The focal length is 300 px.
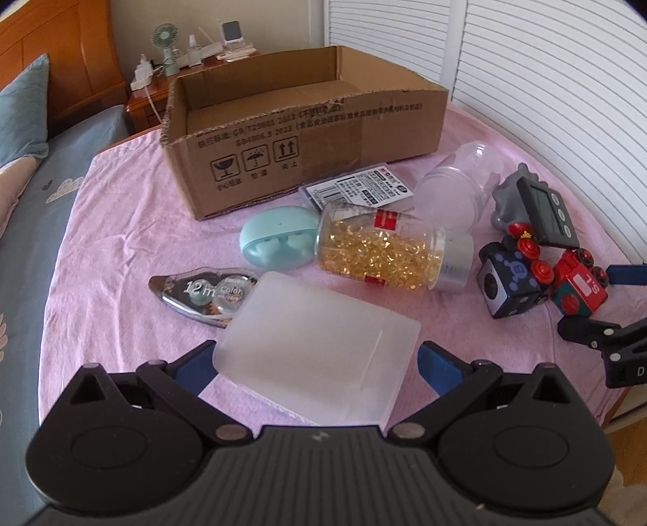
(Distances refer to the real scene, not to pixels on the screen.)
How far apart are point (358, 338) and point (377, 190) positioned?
0.148 metres

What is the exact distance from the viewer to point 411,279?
0.551 ft

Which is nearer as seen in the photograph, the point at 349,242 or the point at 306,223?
the point at 349,242

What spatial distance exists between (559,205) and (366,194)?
163 millimetres

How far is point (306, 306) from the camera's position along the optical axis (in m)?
0.136

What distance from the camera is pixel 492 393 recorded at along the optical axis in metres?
0.079

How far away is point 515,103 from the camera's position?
43.3 cm

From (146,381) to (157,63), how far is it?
1.208 metres

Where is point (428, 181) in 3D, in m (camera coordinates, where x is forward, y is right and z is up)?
(0.197, 0.076, 0.064)

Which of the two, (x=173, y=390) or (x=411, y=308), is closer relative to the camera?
(x=173, y=390)

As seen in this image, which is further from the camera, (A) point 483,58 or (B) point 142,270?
(A) point 483,58

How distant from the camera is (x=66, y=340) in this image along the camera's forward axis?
6.59 inches

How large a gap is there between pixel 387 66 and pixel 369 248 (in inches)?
10.42

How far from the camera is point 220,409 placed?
14.7 centimetres

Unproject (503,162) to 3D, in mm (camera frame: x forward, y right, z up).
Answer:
(288, 214, 127)

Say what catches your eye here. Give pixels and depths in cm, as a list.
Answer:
- translucent box [319,351]: 12.4 cm
- pink-covered counter [121,226]: 23.8 cm
- cardboard box [299,133]: 21.0 cm
- pill bottle [387,253]: 16.4 cm

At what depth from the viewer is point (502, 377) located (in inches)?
3.17

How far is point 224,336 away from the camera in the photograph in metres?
0.130
